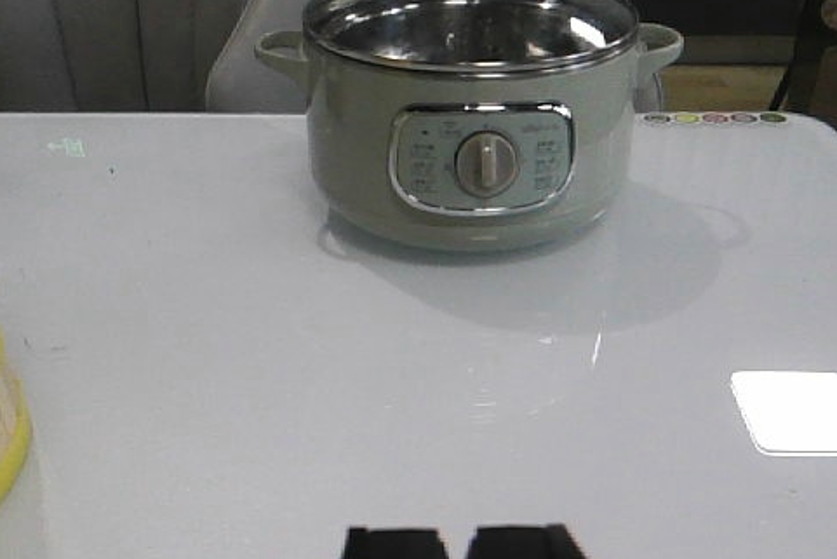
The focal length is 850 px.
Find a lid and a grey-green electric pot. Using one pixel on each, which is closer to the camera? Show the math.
Lid: pixel (599, 23), depth: about 62.1 cm
Grey-green electric pot: pixel (472, 101), depth: about 53.2 cm
Comparison: 53.2 < 62.1
Closer: grey-green electric pot
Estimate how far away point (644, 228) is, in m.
0.663
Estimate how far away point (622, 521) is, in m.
0.414
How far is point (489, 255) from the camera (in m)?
0.628
